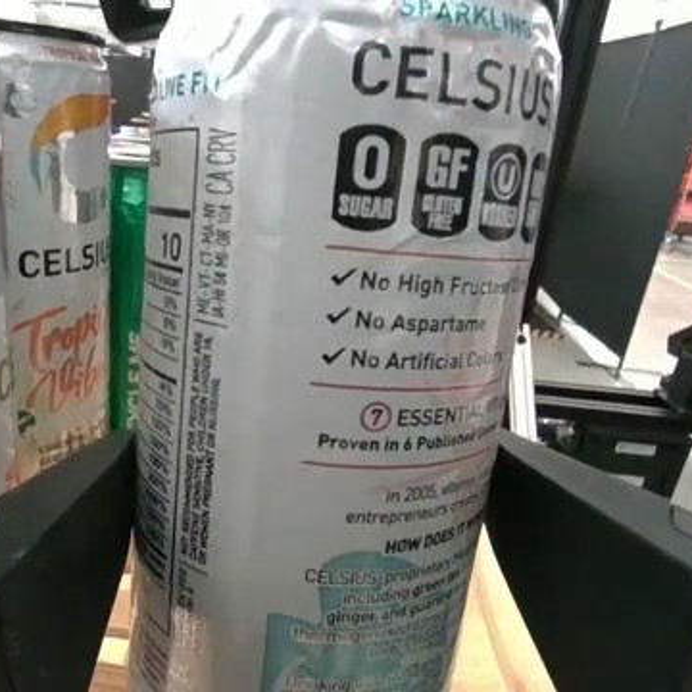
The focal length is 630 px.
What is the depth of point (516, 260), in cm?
7.8
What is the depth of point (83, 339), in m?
0.198
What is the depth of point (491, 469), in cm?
9.1
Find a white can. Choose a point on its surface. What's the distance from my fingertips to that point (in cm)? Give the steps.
Where the fingertips would meet: at (313, 460), depth ≈ 11.0 cm
White can: at (339, 327), depth ≈ 7.3 cm
Ahead = object depth − fingertip depth = 7.3 − 11.0 = -3.7 cm
Right of the fingertips ≈ 0.0 cm
Down from the fingertips ≈ -2.2 cm
Distance = √(ahead² + right² + down²) = √((-3.7)² + 0.0² + (-2.2)²) = 4.3 cm
